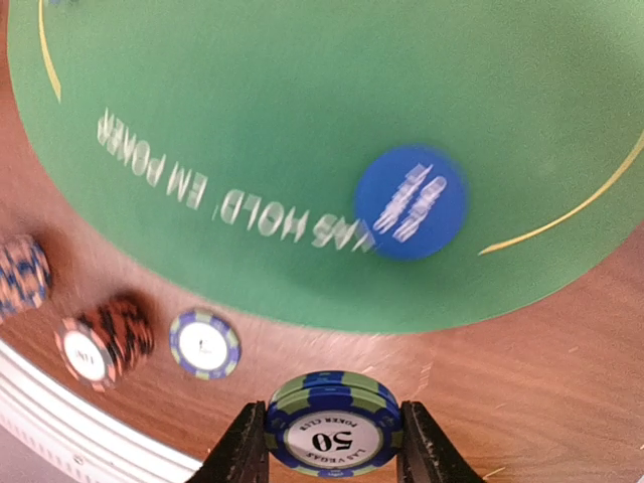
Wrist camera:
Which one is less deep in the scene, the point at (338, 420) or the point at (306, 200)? the point at (338, 420)
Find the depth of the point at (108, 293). 6.4 inches
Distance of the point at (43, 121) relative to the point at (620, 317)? 14.7 inches
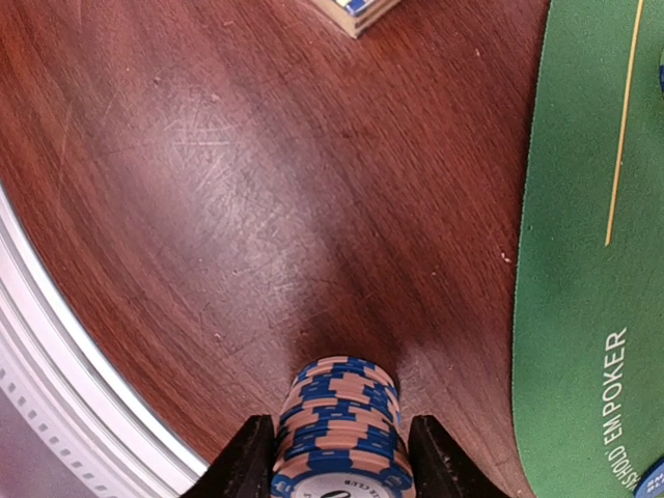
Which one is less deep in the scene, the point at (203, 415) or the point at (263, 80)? the point at (263, 80)
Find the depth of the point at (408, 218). 4.1 inches
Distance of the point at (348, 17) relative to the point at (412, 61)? 1.0 inches
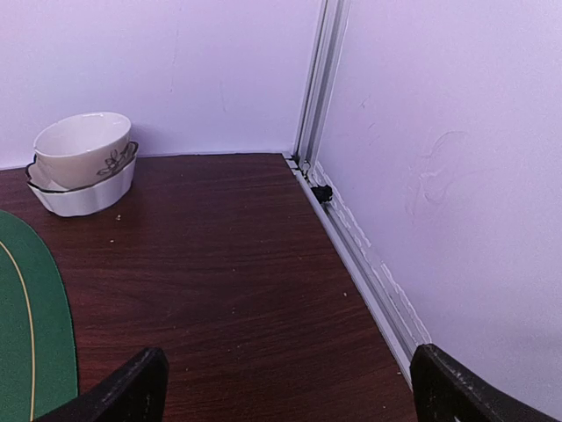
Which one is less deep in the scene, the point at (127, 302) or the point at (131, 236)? the point at (127, 302)
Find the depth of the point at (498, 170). 7.0 inches
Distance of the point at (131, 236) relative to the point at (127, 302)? 3.1 inches
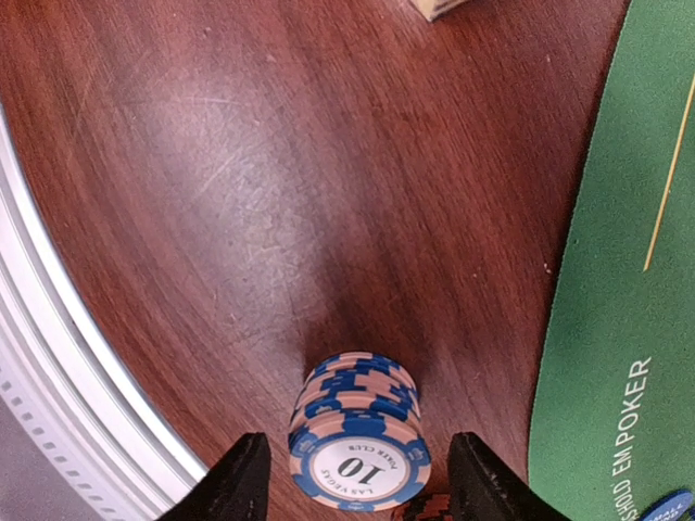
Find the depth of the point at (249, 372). 4.8 inches
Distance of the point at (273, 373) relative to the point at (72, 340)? 3.8 inches
